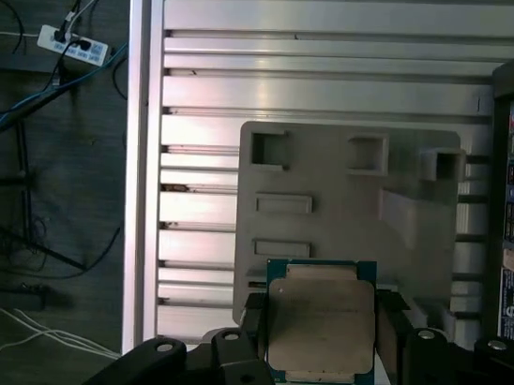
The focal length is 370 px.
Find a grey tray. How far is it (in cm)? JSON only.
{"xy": [328, 179], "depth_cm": 37.0}
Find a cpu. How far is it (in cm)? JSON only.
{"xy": [321, 319], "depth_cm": 14.9}
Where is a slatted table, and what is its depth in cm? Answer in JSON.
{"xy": [328, 29], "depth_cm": 37.4}
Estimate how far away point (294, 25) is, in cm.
37.5
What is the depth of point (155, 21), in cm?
38.0
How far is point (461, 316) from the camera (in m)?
0.374
